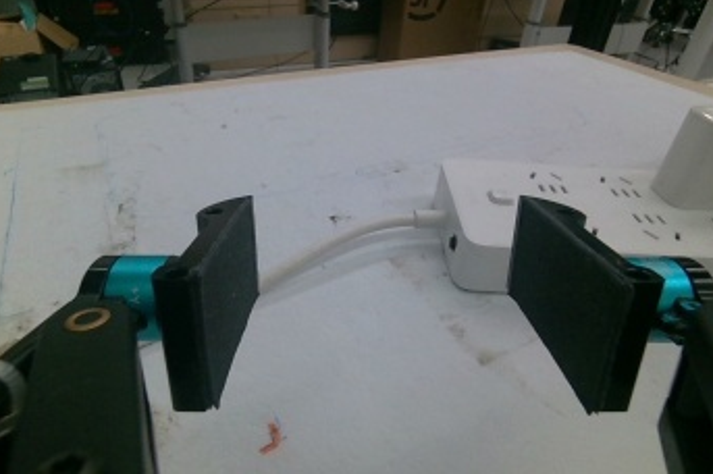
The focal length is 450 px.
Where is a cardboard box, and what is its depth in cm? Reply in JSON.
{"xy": [431, 5], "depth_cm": 245.6}
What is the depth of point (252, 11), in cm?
220.1
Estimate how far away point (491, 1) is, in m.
2.56
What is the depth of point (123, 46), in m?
2.42
